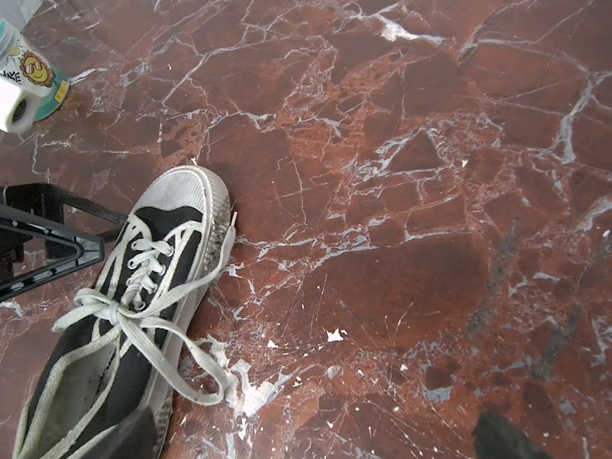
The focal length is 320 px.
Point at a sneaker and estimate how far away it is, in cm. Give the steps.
Position in the image: (141, 306)
Opposite edges: (69, 312), (221, 368)
Size in the image = sqrt((221 - 69)**2 + (368 - 312)**2) = 162 px
True size ~ 12.3 cm
Distance = focal length * true size / size in the image = 320 * 12.3 / 162 = 24.3 cm
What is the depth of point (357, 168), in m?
0.289
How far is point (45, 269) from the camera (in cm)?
21.0
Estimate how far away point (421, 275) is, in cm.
24.1
